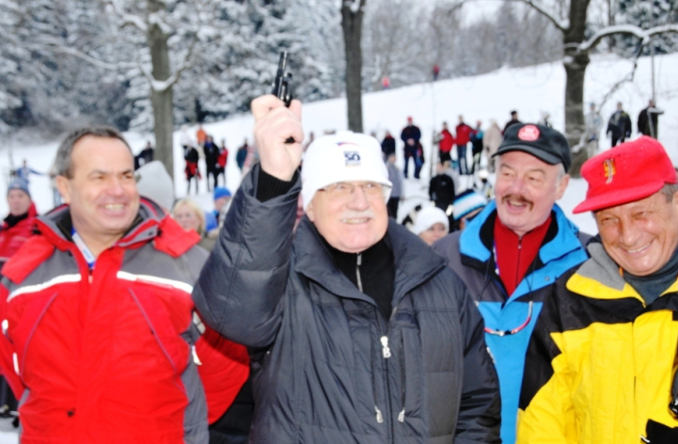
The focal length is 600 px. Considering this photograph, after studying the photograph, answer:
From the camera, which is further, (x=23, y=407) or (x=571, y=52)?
(x=571, y=52)

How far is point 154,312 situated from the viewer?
93.6 inches

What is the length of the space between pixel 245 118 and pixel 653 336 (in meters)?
32.6

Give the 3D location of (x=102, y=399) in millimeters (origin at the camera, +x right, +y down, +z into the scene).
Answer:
(-895, 670, 2271)

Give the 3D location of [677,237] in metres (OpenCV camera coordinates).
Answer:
(1.21, 0.06, 2.13)

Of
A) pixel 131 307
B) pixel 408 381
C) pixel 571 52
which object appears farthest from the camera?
pixel 571 52

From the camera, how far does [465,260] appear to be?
9.27 feet

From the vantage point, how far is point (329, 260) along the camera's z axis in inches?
81.8

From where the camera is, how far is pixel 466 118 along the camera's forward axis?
2953 cm

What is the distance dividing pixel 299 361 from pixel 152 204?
1.15 m

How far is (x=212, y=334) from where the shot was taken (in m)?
2.68

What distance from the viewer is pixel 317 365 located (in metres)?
1.98

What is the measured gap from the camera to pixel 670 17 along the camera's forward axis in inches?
293

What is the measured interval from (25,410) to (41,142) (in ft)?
121

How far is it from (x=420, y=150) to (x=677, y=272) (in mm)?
18534

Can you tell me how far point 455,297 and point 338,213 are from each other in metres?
0.52

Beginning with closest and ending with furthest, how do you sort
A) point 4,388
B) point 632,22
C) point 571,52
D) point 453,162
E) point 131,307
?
1. point 131,307
2. point 4,388
3. point 632,22
4. point 571,52
5. point 453,162

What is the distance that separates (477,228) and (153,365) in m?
1.63

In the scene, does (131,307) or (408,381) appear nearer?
(408,381)

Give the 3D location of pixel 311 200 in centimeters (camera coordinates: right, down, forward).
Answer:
(-10, -8, 219)

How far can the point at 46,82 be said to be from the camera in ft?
123

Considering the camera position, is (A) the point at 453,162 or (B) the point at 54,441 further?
(A) the point at 453,162

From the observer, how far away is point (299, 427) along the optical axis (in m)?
1.93
